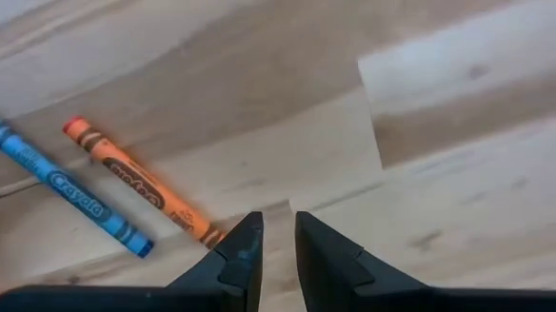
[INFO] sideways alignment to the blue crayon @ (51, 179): 9.1 cm to the left
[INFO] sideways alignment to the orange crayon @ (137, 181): 5.6 cm to the left
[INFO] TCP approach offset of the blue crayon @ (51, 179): 1.8 cm
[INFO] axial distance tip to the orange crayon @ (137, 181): 1.8 cm
